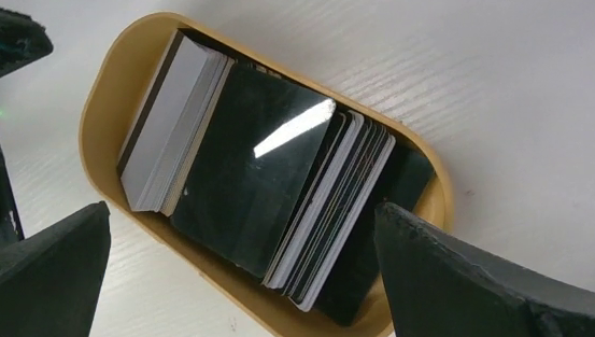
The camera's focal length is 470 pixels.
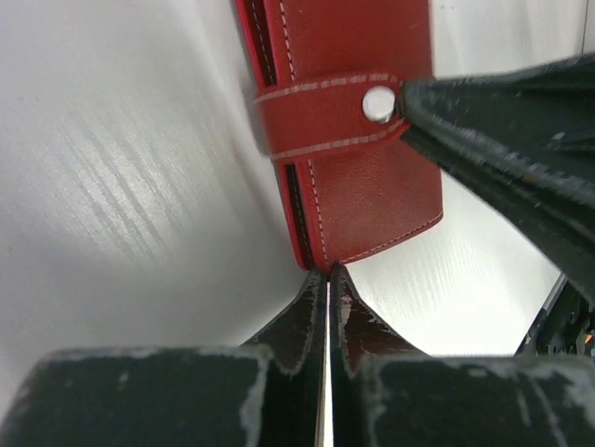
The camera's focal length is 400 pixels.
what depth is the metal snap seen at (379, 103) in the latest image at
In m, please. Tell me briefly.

About 0.106 m.

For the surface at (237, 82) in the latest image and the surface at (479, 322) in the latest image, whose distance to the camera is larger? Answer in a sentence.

My answer is the surface at (479, 322) in the latest image.

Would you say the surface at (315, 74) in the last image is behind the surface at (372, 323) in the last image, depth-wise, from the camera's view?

Yes

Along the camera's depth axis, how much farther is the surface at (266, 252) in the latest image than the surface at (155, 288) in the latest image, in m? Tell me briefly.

0.022 m behind.

